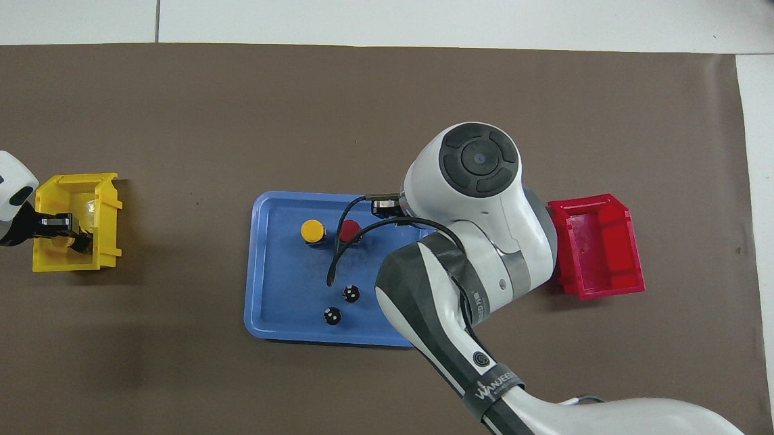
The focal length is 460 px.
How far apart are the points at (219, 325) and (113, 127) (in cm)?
42.8
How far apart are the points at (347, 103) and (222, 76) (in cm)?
24.5
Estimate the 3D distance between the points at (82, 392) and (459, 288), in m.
0.730
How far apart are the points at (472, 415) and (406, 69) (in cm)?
65.1
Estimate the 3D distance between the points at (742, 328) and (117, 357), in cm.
113.1
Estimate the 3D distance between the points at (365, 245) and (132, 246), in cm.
42.7
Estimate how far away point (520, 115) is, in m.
0.885
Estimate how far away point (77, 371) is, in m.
0.823
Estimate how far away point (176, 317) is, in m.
0.844
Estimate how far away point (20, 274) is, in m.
0.848
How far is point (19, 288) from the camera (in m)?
0.847
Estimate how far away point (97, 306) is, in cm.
84.3
